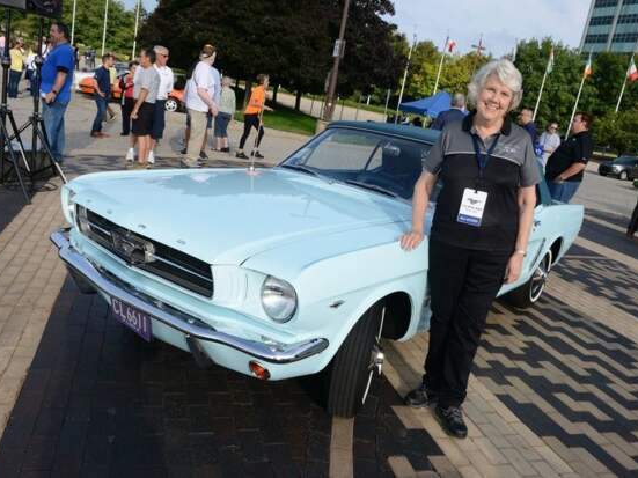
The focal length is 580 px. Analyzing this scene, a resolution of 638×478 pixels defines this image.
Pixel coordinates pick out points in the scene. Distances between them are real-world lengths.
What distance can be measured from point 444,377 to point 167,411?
5.19 feet

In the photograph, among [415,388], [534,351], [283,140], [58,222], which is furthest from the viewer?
[283,140]

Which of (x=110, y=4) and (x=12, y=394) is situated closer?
(x=12, y=394)

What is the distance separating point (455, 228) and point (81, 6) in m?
75.6

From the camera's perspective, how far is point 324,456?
2965 mm

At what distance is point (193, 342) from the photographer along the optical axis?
2.71 metres

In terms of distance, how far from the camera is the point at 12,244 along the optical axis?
5.50m

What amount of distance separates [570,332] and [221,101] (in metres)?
9.53

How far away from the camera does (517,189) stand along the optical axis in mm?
3088

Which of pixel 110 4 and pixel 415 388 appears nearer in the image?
pixel 415 388

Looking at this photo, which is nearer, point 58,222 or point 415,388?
point 415,388

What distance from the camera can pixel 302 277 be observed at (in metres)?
2.52

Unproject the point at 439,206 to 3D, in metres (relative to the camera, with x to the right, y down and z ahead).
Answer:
(0.66, -0.18, 3.14)

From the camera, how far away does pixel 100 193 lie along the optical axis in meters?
3.35

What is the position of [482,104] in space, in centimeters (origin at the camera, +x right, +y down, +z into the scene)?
(85, -70, 300)

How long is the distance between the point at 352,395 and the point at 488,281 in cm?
96

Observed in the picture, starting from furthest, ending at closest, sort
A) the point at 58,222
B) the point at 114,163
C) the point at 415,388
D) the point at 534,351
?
the point at 114,163 → the point at 58,222 → the point at 534,351 → the point at 415,388

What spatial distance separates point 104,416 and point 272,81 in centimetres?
3275

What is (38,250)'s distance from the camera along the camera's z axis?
5.49 metres

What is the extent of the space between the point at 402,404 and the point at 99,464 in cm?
181

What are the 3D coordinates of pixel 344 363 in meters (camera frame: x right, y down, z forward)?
(0.13, 0.66, 3.04)

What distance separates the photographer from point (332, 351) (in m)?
2.80

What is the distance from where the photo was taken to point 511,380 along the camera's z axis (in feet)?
14.0
